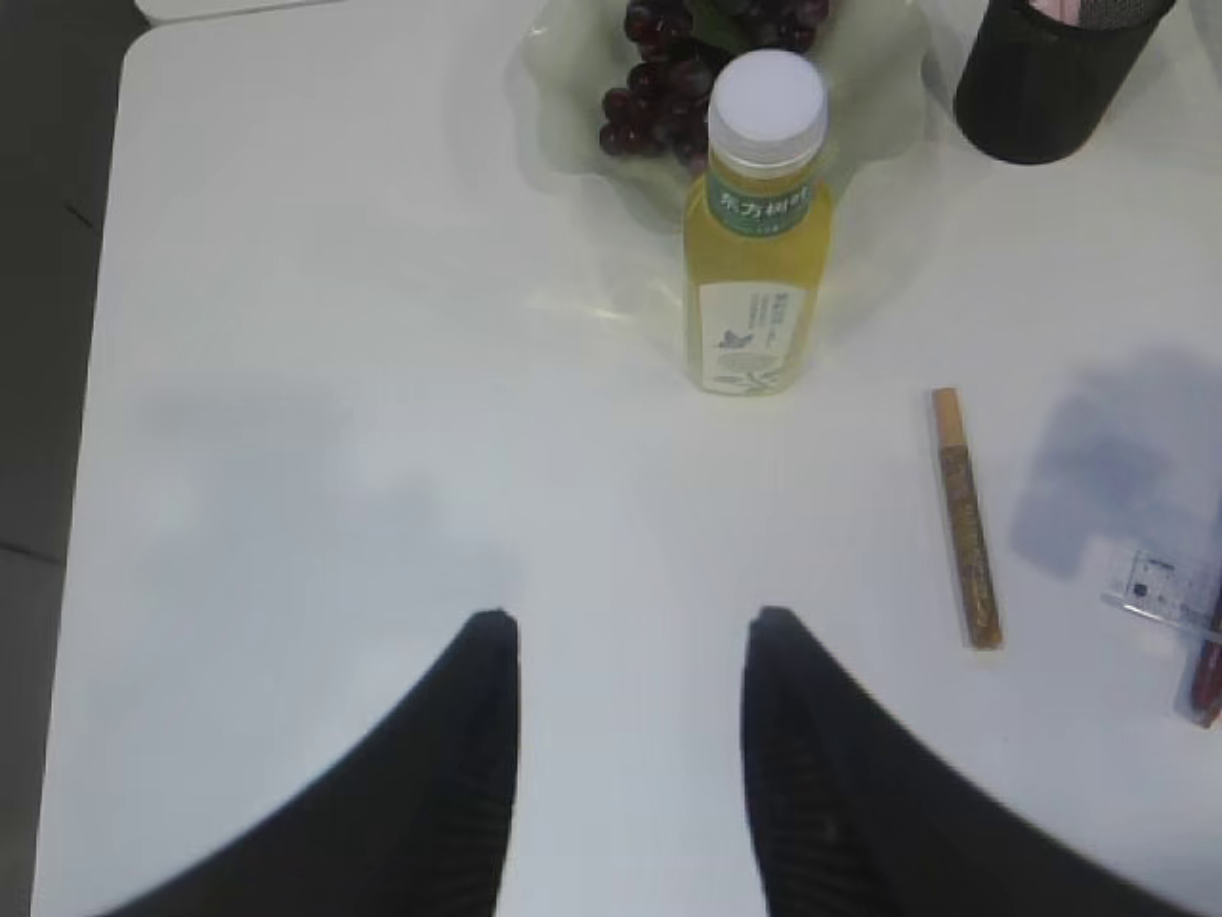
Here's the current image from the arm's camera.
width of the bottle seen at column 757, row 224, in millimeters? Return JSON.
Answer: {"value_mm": 58}
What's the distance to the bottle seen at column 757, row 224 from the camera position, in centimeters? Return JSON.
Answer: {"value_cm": 35.9}
